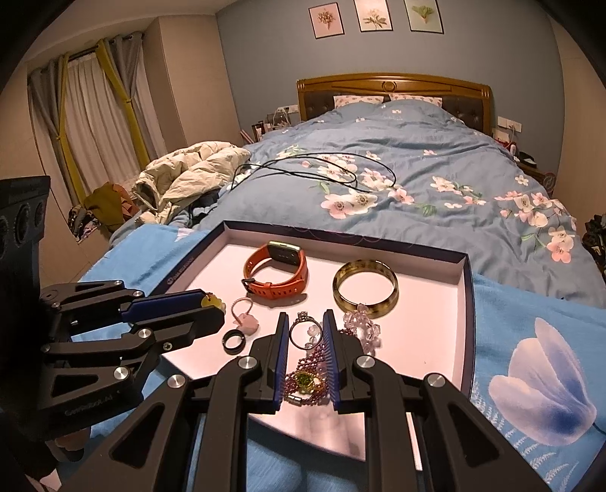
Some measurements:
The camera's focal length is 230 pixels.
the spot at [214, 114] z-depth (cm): 214.9
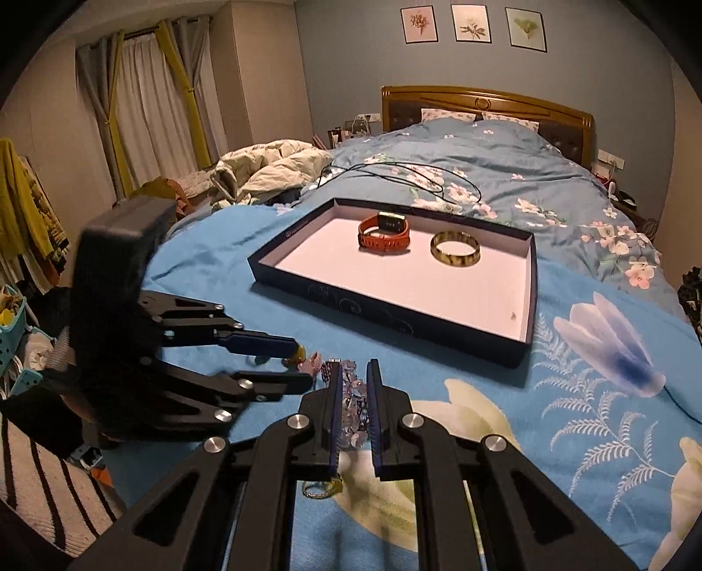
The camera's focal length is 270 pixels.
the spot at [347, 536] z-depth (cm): 11.5
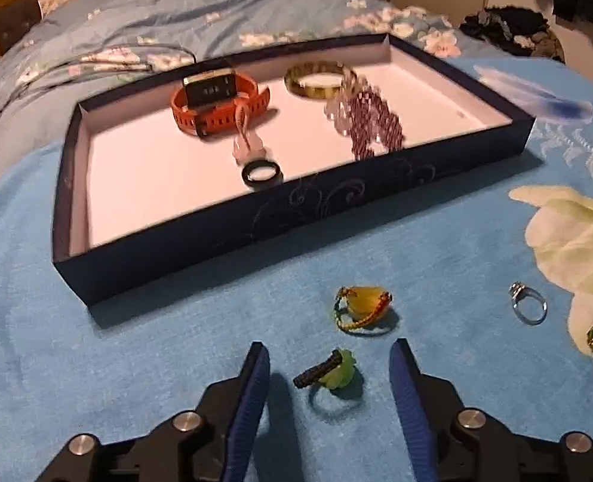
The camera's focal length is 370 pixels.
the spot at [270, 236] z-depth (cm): 17.9
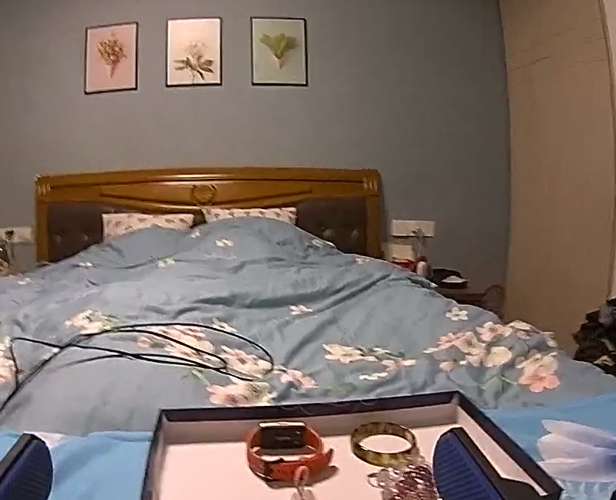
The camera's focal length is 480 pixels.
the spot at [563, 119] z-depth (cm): 215.7
